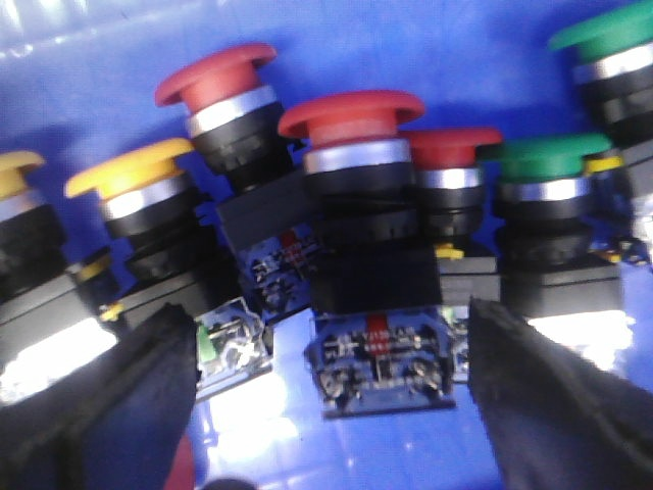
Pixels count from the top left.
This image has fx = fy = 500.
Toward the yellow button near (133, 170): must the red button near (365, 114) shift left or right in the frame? left
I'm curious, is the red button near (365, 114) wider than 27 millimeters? nope
